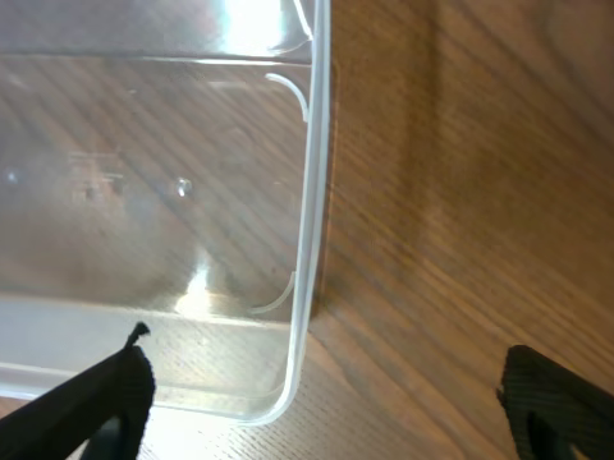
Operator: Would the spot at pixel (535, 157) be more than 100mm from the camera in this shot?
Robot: yes
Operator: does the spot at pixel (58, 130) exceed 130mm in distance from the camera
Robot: yes
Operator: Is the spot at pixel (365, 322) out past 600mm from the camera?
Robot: no
